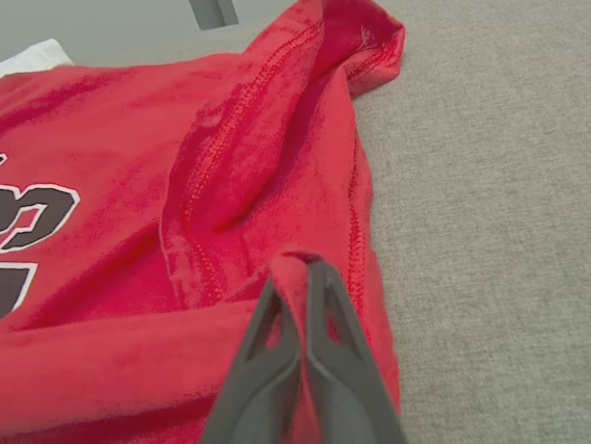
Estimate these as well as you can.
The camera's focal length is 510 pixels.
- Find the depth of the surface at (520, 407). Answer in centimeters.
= 14.4
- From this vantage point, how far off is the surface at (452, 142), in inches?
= 8.8
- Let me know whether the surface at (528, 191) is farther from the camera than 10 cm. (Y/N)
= Y
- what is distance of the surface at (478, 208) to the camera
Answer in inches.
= 7.7
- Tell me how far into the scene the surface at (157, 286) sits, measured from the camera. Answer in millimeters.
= 191
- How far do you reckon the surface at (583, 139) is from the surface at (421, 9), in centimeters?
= 16.9
